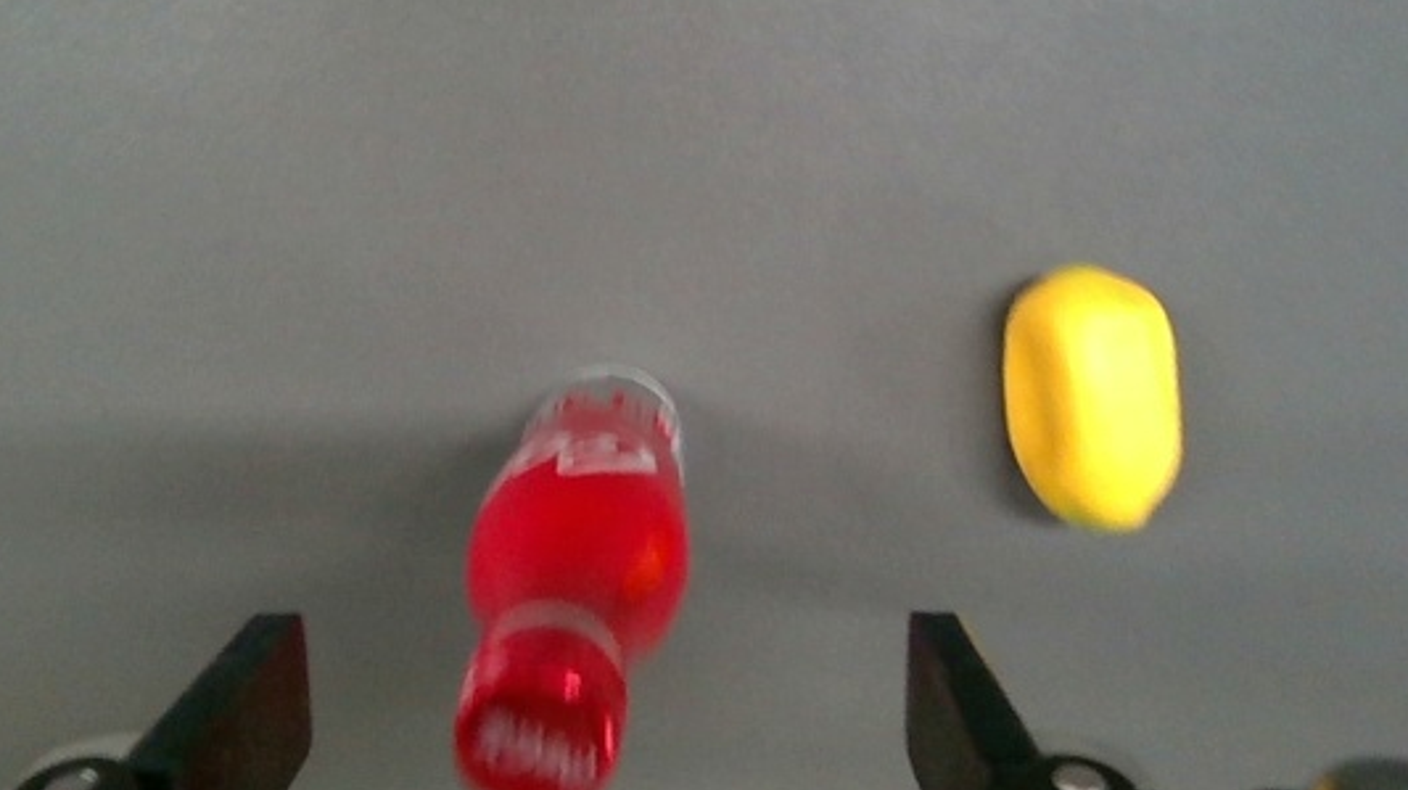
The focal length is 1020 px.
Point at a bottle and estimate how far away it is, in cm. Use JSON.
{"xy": [579, 540], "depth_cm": 20.2}
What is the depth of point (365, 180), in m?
0.339
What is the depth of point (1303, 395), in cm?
34.9
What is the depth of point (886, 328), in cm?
34.5
